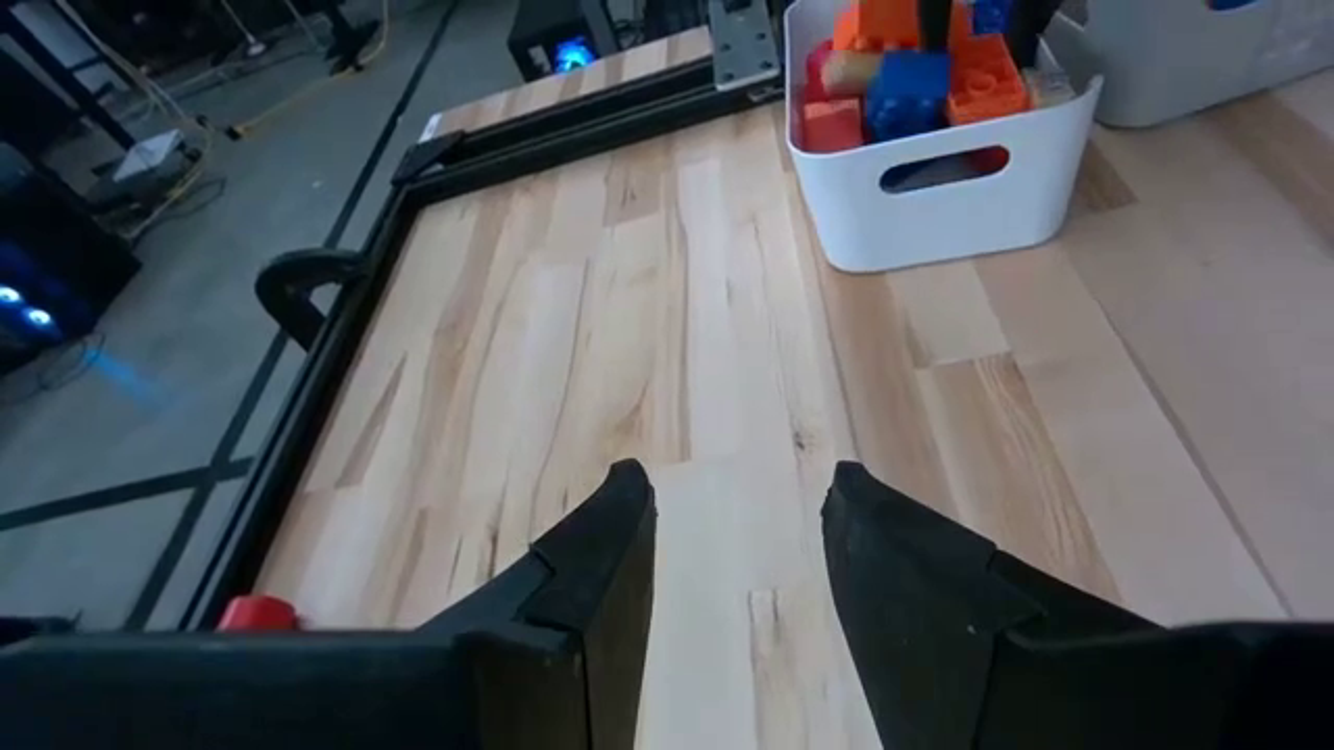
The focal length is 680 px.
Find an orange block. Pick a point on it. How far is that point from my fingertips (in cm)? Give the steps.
Where the fingertips would meet: at (736, 499), depth ≈ 11.0 cm
Orange block: at (989, 92), depth ≈ 30.6 cm
Forward = object depth − fingertip depth = 30.6 − 11.0 = 19.6 cm
Right of the fingertips ≈ 13.4 cm
Down from the fingertips ≈ -15.1 cm
Straight-line distance = √(forward² + right² + down²) = √(19.6² + 13.4² + (-15.1)²) = 28.1 cm
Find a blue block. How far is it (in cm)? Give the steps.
Pixel: (909, 86)
Opposite edges: (866, 96), (945, 96)
Size in pixels = 945 − 866 = 79 px
Physical size ≈ 3.8 cm
Distance = focal length × physical size ÷ size in pixels = 680 × 3.8 ÷ 79 = 32.7 cm
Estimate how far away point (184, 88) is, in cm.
436.7
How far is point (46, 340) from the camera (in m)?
2.80
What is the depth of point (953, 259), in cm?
35.8
